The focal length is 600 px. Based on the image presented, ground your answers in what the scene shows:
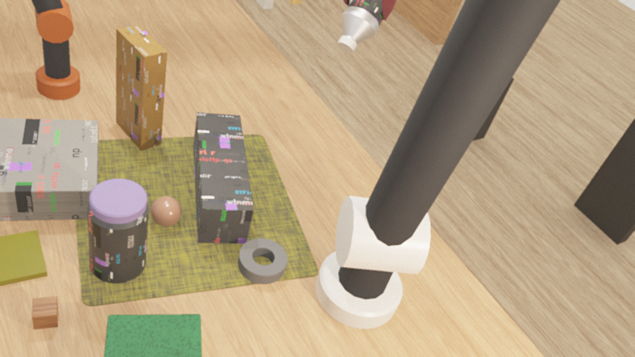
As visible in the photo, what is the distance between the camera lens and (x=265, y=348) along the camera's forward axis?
2.498 feet

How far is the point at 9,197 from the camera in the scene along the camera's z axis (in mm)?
788

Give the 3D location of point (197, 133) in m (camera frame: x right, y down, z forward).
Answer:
(-0.187, -0.070, 0.941)

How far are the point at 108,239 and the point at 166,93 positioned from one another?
1.479 feet

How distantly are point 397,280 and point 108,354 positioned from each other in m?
0.39

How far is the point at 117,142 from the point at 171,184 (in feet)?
0.41

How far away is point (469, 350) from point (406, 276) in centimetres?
13.9

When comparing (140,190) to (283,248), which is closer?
(140,190)

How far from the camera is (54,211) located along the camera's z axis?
0.82 metres

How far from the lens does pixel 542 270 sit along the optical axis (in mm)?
2362

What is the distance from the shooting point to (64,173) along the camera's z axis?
826 millimetres

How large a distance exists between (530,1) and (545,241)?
7.231ft

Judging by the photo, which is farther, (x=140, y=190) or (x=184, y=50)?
(x=184, y=50)

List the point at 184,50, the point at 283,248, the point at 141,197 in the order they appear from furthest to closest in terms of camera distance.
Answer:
the point at 184,50
the point at 283,248
the point at 141,197

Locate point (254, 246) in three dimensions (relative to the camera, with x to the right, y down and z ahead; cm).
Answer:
(-8.9, 9.6, 85.5)

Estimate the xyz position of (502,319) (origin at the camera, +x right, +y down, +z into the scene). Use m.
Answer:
(0.270, 0.206, 0.883)

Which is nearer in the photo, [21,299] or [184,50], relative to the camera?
[21,299]

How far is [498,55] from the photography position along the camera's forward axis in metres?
0.51

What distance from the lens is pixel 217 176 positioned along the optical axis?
86.8cm

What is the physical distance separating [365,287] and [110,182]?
34.8 centimetres

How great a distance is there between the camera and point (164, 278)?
2.636 feet

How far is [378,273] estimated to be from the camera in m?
0.77

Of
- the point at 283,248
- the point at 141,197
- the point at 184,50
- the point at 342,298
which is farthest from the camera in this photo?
the point at 184,50
